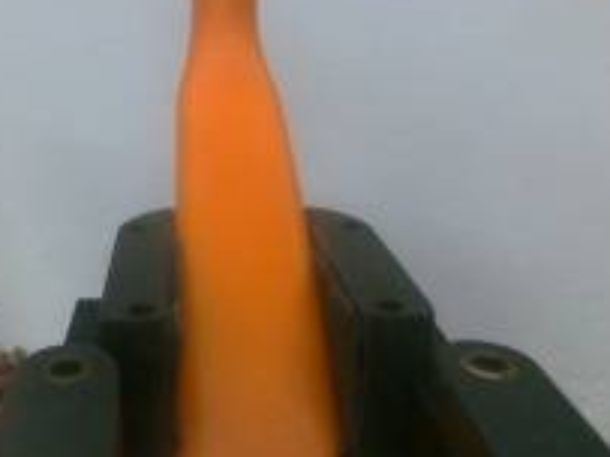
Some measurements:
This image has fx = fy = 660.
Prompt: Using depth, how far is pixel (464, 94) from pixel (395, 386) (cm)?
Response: Best guess: 20.5 centimeters.

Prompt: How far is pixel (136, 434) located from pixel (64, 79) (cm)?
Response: Just about 21.7 centimeters.

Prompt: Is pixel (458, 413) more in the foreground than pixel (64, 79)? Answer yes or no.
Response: yes

